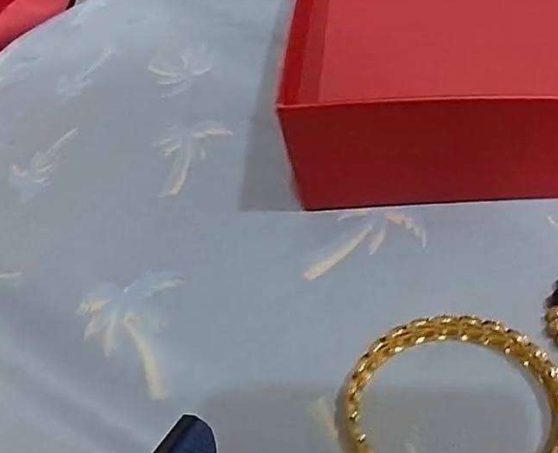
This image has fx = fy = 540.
pixel (98, 68) to pixel (535, 112) depth separation = 18 cm
camera range to pixel (524, 271) = 16 cm
pixel (232, 71) vs pixel (507, 411) nearer camera = pixel (507, 411)
camera range to pixel (203, 140) = 24 cm
distance between pixel (203, 140) and pixel (524, 271) = 15 cm
pixel (244, 299) camera range = 17 cm
